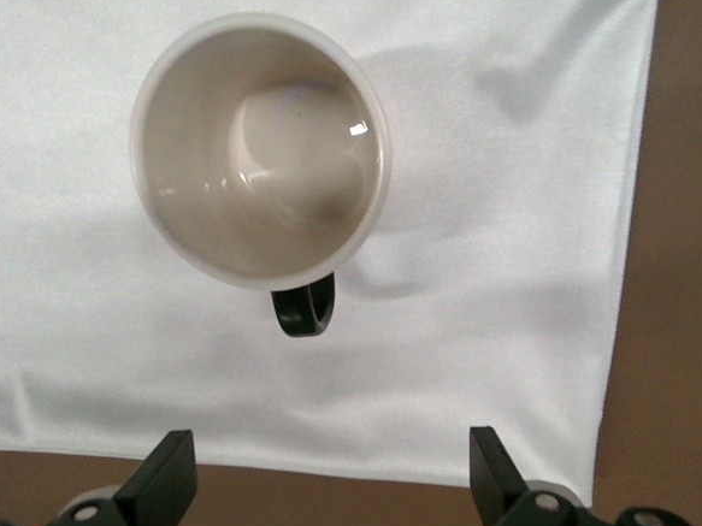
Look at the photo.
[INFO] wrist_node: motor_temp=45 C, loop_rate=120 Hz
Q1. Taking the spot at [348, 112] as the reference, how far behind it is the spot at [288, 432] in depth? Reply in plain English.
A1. It's 1.7 inches farther away.

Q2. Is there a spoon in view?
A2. No, no spoon.

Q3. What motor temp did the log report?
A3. 45 C

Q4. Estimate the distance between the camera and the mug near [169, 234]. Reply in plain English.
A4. It's 7.5 inches away.

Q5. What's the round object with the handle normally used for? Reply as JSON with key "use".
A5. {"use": "drinking hot drinks such as coffee or tea"}

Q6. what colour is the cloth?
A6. White

